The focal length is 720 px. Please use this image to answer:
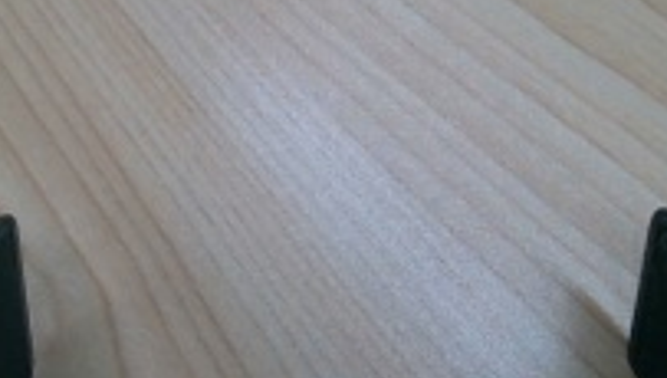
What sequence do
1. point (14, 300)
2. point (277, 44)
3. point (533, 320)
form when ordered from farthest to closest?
point (277, 44), point (533, 320), point (14, 300)

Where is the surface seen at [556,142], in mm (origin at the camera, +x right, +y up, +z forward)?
(36, 7, 120)

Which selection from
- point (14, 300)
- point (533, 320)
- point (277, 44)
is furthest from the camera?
point (277, 44)

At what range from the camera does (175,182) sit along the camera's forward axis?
0.111 meters

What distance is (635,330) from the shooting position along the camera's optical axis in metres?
0.101

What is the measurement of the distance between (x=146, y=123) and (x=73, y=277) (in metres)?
0.029

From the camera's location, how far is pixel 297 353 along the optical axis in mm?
100

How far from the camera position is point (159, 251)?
10.5cm

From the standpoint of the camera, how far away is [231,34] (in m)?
0.126

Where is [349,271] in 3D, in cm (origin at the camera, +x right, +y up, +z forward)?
(0.2, -1.2, 10.7)

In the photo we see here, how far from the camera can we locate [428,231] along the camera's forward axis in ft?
0.363

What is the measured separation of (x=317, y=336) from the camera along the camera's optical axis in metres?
0.101

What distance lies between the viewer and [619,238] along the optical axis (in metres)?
0.113

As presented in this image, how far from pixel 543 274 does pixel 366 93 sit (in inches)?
1.61

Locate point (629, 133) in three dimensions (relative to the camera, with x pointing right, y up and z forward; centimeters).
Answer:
(4.8, 0.9, 12.3)

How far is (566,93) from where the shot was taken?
0.126m

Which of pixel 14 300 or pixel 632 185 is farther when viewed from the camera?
pixel 632 185

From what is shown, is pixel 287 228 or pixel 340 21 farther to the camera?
pixel 340 21

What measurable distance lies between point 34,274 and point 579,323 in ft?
0.261

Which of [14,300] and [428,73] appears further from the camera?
[428,73]

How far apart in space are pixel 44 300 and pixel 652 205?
0.308 feet

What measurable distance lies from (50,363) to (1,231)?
2.6 centimetres
